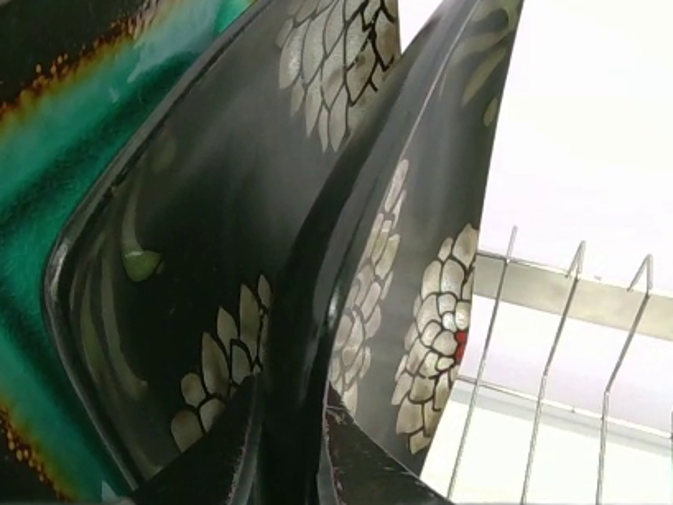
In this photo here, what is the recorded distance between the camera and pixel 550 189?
518 millimetres

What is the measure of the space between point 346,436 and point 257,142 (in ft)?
0.358

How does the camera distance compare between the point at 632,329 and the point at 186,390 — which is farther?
the point at 632,329

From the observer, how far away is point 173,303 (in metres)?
0.163

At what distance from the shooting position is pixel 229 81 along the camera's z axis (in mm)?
176

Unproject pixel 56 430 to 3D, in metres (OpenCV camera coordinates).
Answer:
(-0.069, 0.043, 0.151)

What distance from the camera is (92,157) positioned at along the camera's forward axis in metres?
0.166

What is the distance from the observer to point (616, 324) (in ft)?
1.024

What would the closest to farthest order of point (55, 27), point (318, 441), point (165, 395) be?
point (318, 441) < point (55, 27) < point (165, 395)

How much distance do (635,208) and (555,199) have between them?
2.35 inches

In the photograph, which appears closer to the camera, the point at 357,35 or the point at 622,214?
the point at 357,35

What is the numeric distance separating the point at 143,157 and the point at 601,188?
43.8 centimetres

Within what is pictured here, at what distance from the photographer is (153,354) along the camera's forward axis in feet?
0.515

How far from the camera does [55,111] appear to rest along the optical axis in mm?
148

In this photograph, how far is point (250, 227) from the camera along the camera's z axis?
0.190m

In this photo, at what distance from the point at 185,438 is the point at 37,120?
0.290 feet

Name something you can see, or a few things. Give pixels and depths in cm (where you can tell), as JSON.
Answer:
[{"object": "black plate", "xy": [417, 264]}, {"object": "teal plate", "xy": [13, 240], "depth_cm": 14.3}]

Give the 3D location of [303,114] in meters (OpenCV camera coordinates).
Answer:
(-0.011, -0.043, 0.206)
